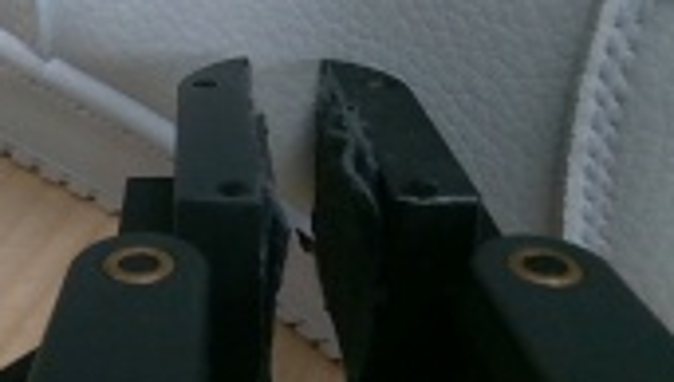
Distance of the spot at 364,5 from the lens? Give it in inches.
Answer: Maybe 3.3 in.
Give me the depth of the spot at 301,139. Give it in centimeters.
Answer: 9.7 cm from the camera.
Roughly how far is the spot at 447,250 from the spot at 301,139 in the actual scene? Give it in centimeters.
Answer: It comes to 2.7 cm.
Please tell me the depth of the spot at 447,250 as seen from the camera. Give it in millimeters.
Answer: 75 mm, roughly.
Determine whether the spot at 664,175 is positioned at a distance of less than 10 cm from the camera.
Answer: yes
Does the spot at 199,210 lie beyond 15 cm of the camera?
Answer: no
